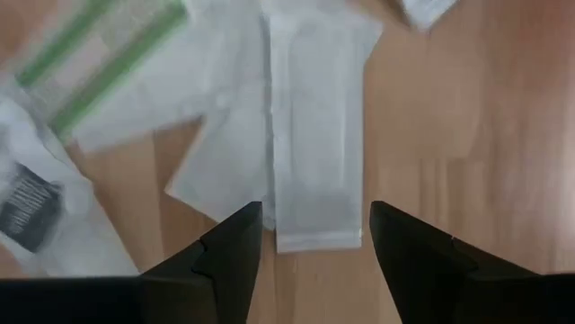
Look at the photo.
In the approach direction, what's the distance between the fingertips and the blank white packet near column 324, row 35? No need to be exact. About 3 centimeters.
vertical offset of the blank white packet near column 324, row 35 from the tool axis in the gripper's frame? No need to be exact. Up by 6 centimeters.
